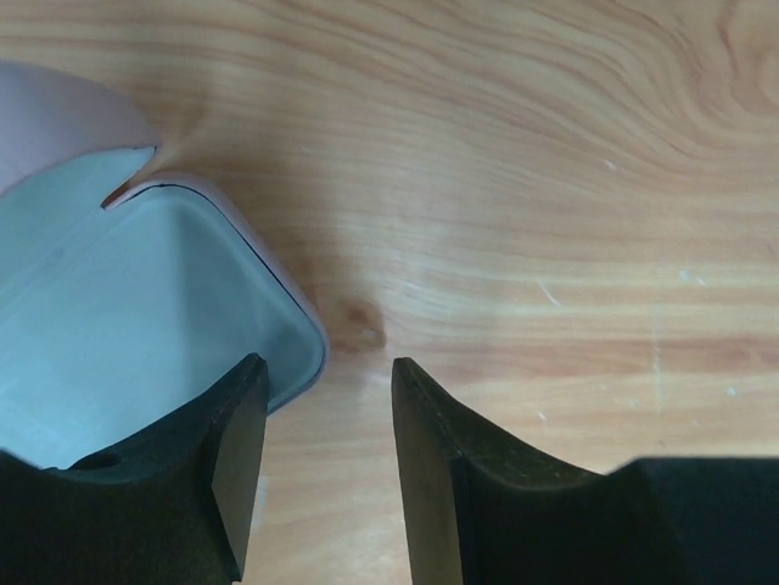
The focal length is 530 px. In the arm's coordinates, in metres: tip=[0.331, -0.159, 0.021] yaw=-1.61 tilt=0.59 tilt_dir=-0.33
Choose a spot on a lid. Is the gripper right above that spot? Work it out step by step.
Lid: at (31, 316)
Where the gripper would land: (329, 353)
Error right in the image ≈ -0.081 m
Error up in the image ≈ 0.016 m
Image right, in the arm's axes = (cos(yaw), sin(yaw)) = (cos(-1.61), sin(-1.61)) = (-0.039, -0.999)
Image up, in the arm's axes = (-sin(yaw), cos(yaw)) = (0.999, -0.039)
Move = error right × image right + error up × image up = -0.081 × (-0.039, -0.999) + 0.016 × (0.999, -0.039) = (0.019, 0.080) m
Target = tip + move = (0.331, -0.159) + (0.019, 0.080) = (0.350, -0.079) m
Distance to move = √(0.019² + 0.080²) = 0.082 m
Lined up (within 0.02 m)? 0.082 ≥ 0.02, so no
